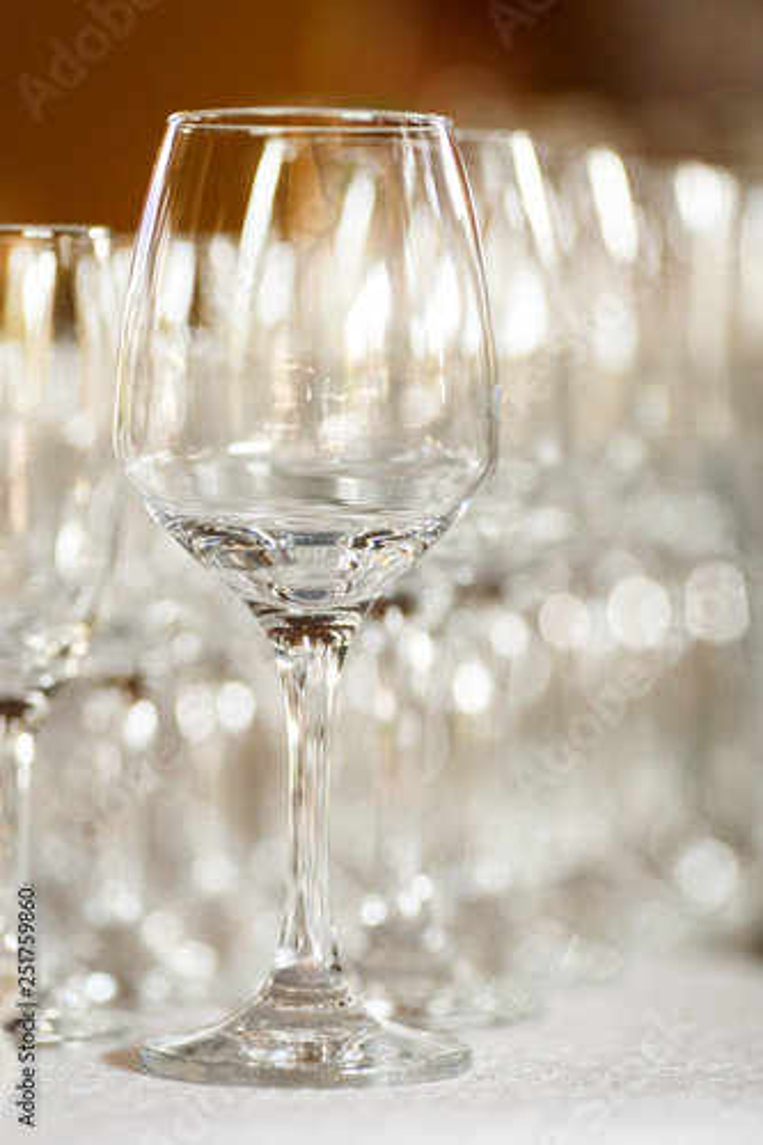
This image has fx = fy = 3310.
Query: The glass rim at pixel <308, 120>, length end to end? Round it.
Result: Somewhere around 6 cm.
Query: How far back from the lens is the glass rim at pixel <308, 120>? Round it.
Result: 73 cm, roughly.
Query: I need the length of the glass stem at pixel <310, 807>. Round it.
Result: 9 cm or so.
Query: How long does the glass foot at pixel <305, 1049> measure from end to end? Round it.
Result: 7 cm end to end.
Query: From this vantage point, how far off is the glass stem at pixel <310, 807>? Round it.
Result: Depth: 75 cm.
